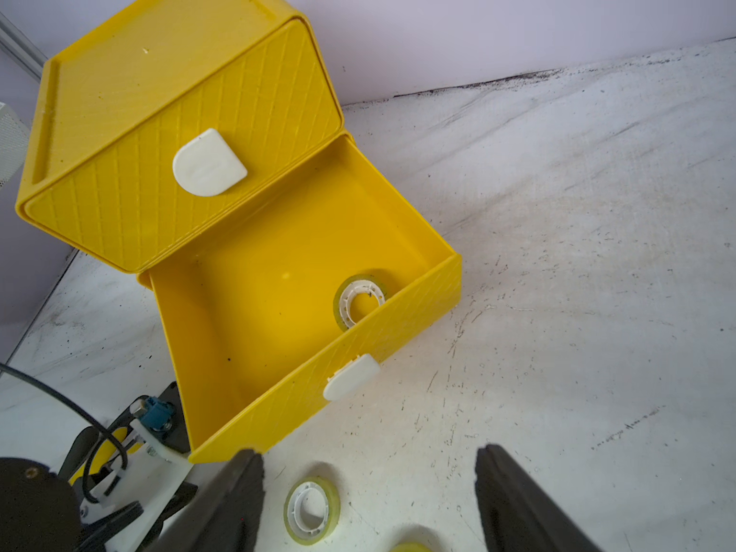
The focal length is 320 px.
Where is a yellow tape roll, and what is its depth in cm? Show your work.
Location: (306, 533)
Endpoints: (284, 510), (339, 510)
Size in the image = 339 - 284 = 55 px
True size ≈ 4.6 cm
Distance = focal length · true size / size in the image = 320 · 4.6 / 55 = 26.8 cm
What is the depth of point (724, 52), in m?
0.350
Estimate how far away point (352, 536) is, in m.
0.253
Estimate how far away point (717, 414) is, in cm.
22.3
